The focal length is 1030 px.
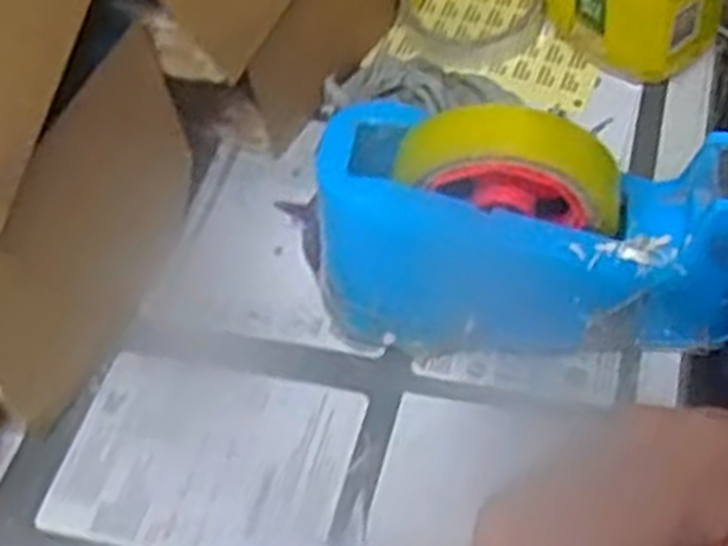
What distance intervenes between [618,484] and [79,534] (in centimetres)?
31.8

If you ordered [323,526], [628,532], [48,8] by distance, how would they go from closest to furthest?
[628,532] → [48,8] → [323,526]

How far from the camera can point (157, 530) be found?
0.49 metres

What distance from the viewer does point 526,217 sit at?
1.482 feet

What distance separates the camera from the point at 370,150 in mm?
470

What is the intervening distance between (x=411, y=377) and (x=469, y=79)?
7.29 inches

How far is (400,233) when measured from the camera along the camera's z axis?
466 mm

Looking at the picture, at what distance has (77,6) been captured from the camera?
1.426ft

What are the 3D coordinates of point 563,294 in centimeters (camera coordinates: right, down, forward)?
(9.1, 1.0, 47.1)

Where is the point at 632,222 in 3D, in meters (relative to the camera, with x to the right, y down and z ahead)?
(0.121, -0.022, 0.456)

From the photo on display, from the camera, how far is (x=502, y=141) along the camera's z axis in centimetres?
43.7

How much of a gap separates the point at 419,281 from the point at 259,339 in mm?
100

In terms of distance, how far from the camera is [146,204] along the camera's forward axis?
54.0 centimetres

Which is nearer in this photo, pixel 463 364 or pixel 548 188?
pixel 548 188

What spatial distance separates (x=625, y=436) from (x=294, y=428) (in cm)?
28.0

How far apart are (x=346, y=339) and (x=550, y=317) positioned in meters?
0.10

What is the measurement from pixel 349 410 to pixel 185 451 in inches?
3.05

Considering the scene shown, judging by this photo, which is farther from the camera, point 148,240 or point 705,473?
point 148,240

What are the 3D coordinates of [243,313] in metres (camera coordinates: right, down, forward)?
(-0.060, 0.020, 0.549)

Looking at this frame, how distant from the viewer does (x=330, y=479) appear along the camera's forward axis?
0.49m

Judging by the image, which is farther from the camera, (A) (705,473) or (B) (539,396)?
(B) (539,396)

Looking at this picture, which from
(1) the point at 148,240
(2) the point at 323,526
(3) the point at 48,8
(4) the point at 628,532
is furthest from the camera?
(1) the point at 148,240

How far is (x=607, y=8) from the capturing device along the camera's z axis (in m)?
0.55
